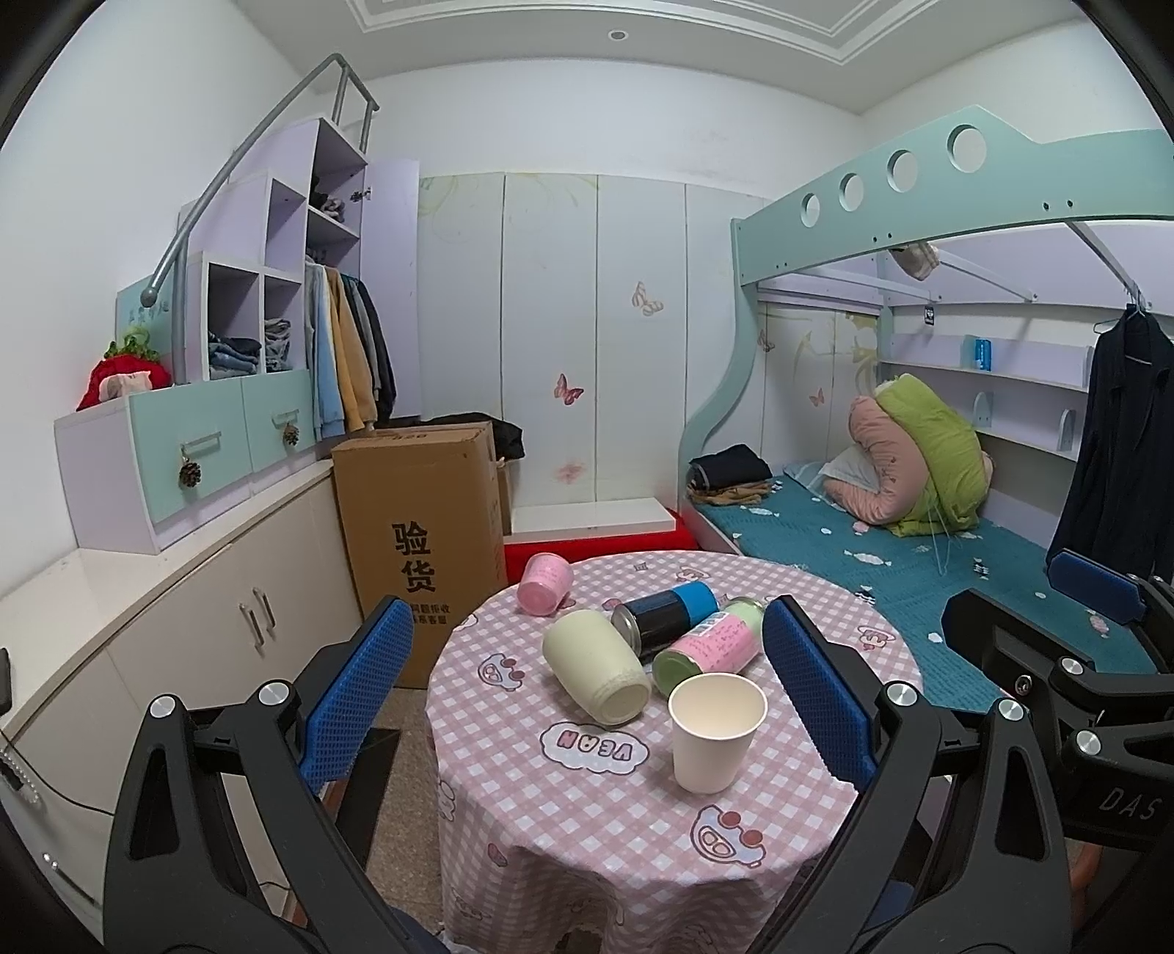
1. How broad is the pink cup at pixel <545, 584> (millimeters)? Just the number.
65
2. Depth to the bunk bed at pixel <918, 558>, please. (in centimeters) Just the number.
115.7
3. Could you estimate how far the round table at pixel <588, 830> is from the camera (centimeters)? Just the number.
25.8
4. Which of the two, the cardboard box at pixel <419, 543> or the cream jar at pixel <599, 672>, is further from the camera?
cardboard box
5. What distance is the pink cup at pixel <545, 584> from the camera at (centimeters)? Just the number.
56.0
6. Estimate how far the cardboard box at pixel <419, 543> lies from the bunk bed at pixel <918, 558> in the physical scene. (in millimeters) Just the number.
1547
